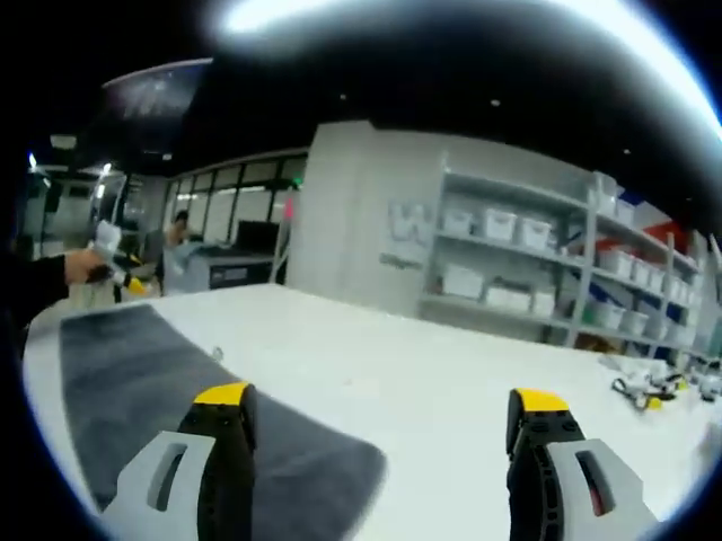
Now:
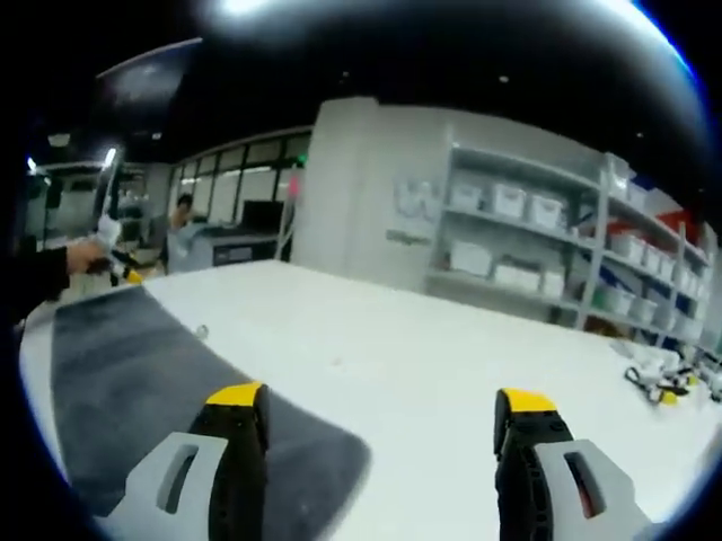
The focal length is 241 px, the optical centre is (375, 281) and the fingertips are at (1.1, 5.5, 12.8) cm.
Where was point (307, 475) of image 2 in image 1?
[331, 481]
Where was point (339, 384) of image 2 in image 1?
[349, 402]
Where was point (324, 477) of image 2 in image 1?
[345, 484]
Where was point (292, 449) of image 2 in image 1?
[313, 460]
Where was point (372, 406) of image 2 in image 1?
[382, 421]
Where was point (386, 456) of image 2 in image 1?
[398, 463]
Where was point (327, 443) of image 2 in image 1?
[344, 453]
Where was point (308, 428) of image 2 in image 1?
[325, 439]
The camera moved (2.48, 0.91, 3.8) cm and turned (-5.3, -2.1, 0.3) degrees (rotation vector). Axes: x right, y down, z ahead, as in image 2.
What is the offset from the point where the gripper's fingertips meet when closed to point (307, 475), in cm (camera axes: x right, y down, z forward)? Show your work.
Match in image 1: (331, 481)
Lens distortion: too large to triangulate
Depth ≈ 15.2 cm
Right of the camera ≈ -5.9 cm
Down from the camera ≈ 16.8 cm
Offset = (right, down, depth) − fingertips = (-5.9, 16.8, 15.2) − (1.1, 5.5, 12.8) = (-7.0, 11.3, 2.4) cm
Between the fingers? no
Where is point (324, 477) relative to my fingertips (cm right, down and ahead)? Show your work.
Match in image 1: (345, 484)
Lens distortion: too large to triangulate
Depth ≈ 15.5 cm
Right of the camera ≈ -4.5 cm
Down from the camera ≈ 17.2 cm
Offset = (right, down, depth) − fingertips = (-4.5, 17.2, 15.5) − (1.1, 5.5, 12.8) = (-5.6, 11.7, 2.7) cm
Between the fingers? no
